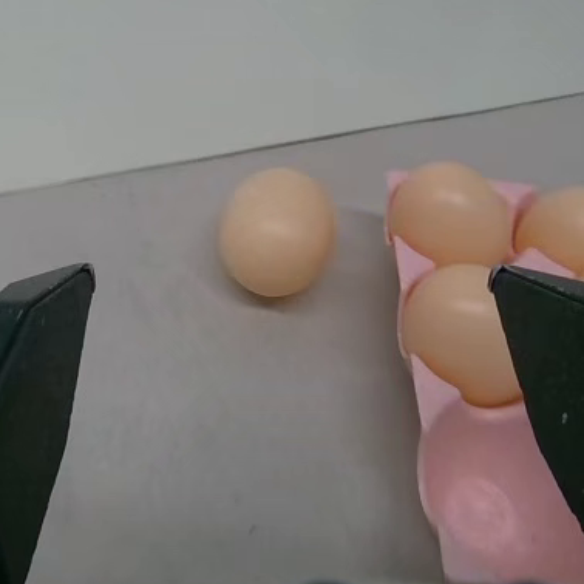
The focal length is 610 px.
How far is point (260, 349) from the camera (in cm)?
20.0
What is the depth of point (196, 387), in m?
0.187
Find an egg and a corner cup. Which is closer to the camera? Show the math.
Egg: at (275, 232), depth ≈ 20.1 cm
Corner cup: at (484, 509), depth ≈ 15.8 cm
Comparison: 15.8 < 20.1
Answer: corner cup
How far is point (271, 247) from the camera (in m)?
0.201
